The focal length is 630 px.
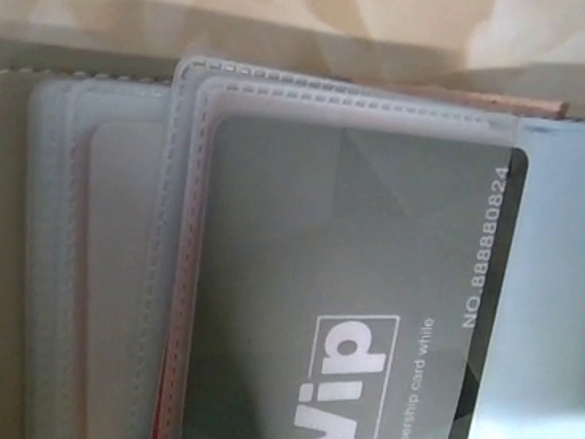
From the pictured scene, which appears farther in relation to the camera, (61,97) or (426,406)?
(426,406)

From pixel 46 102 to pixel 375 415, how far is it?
0.070m

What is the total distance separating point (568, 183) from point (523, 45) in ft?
0.096

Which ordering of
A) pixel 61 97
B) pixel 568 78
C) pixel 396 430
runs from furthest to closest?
pixel 568 78 → pixel 396 430 → pixel 61 97

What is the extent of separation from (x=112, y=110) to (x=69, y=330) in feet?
0.099

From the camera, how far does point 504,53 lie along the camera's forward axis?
0.124 metres

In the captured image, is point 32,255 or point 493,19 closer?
point 32,255

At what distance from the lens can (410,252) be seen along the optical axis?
0.327 feet

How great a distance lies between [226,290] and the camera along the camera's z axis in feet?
0.285

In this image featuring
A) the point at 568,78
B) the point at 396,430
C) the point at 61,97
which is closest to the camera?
the point at 61,97

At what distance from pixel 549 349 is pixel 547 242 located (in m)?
0.022

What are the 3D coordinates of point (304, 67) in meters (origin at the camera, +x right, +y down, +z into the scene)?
(0.002, -0.024, 0.103)

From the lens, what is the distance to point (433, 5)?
0.114 meters

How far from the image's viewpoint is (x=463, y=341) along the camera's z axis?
0.110m

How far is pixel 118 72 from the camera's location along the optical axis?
0.087 metres

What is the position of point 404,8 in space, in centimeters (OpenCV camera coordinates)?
(1.8, -3.5, 11.1)

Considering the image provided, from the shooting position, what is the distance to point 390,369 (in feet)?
0.336

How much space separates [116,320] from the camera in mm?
84

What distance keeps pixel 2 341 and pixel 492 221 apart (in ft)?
0.256

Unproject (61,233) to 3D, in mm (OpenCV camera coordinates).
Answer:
(-30, 2, 80)

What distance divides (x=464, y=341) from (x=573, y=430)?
0.142 ft

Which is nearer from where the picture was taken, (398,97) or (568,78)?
(398,97)

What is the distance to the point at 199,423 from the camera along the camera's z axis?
0.089 meters
